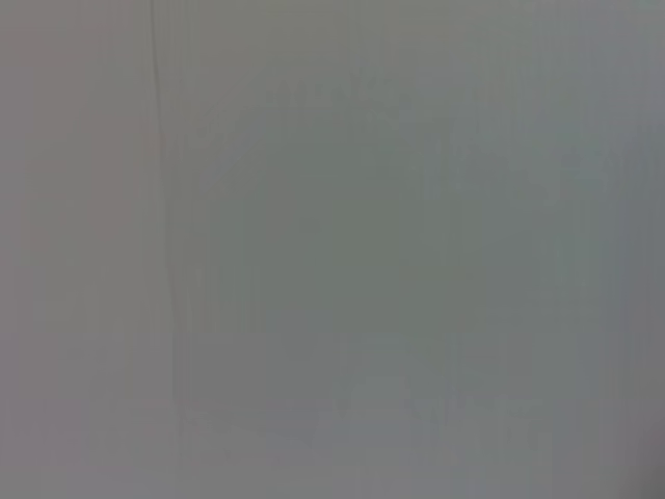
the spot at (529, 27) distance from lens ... 363 mm
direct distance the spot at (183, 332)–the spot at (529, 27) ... 259 mm
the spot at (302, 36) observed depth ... 342 mm
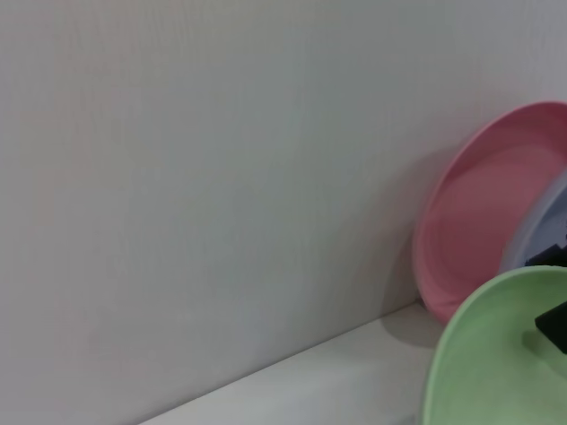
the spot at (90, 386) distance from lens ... 381 mm
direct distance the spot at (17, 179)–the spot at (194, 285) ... 140 mm
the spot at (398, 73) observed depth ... 382 mm
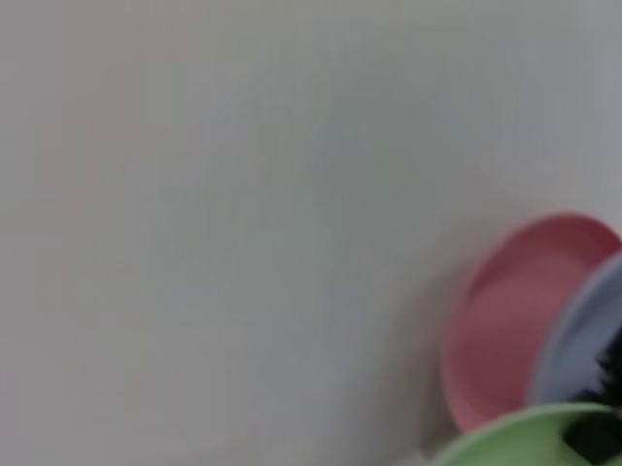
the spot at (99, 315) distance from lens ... 332 mm
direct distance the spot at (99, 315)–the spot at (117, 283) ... 20 mm
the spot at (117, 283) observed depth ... 331 mm
